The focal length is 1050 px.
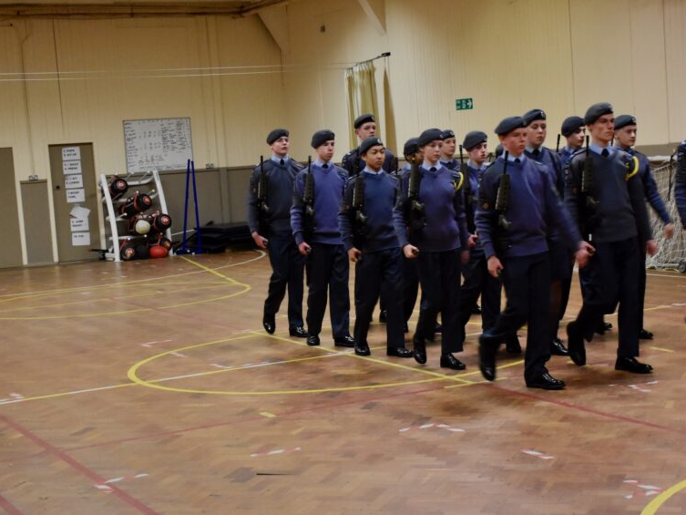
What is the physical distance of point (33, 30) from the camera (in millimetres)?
21236

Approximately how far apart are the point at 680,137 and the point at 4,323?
343 inches

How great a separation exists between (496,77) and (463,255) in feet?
31.2

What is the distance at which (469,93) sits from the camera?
17338 mm

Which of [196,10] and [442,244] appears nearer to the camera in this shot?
[442,244]

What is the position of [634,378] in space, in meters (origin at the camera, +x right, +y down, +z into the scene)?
(1.97, 0.82, 7.08)

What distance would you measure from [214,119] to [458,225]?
16056mm

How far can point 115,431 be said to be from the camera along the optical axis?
6.56 meters

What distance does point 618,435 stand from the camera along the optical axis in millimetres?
5683

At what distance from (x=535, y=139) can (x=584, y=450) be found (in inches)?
110

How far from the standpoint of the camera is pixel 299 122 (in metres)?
23.1

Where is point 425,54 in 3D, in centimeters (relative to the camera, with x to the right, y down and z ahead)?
(146, -358, 1841)

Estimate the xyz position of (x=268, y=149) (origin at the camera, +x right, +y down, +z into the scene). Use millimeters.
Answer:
(-1657, -2404, 23180)

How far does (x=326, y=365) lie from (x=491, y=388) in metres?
1.68

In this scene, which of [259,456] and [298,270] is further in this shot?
[298,270]

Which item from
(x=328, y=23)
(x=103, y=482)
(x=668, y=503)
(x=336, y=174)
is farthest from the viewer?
(x=328, y=23)

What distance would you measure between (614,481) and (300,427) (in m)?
2.11

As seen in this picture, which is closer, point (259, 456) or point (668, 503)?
point (668, 503)

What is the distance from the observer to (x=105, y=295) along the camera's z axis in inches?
575

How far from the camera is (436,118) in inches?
723

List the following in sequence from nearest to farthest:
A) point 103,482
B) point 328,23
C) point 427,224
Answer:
point 103,482, point 427,224, point 328,23

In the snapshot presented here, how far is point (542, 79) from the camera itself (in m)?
15.6

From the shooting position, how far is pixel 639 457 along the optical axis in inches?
207
